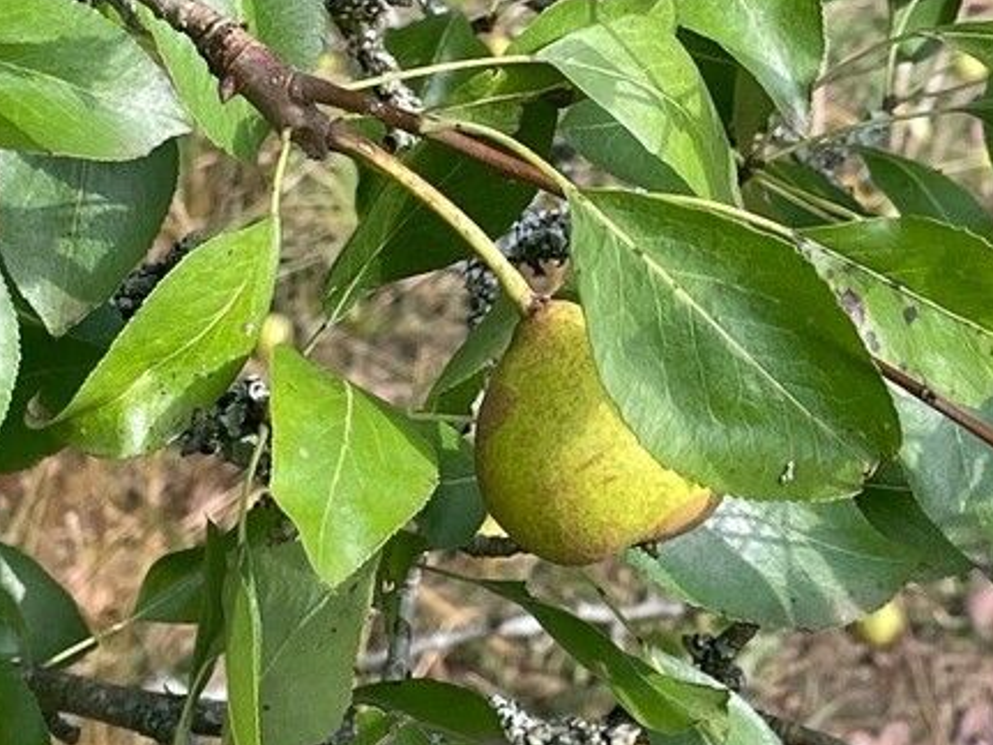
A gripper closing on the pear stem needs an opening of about 0.4 centimeters.
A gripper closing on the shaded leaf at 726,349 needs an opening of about 4.4 centimeters.
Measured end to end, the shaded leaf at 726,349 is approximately 7.3 centimeters.
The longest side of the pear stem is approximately 5.1 centimeters.
